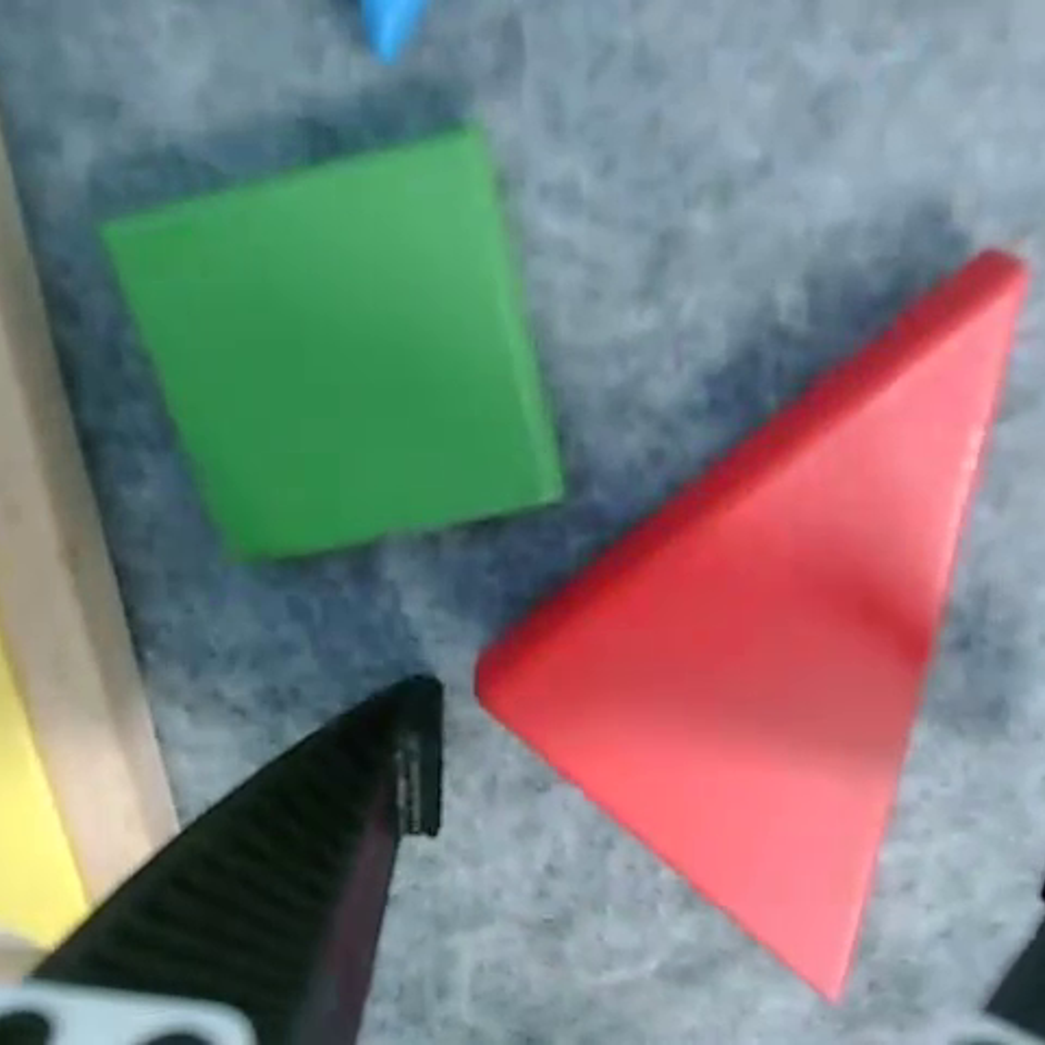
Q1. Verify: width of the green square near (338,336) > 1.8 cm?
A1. yes

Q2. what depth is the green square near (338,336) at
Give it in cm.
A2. 9 cm

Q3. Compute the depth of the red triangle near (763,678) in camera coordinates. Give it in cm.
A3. 11 cm

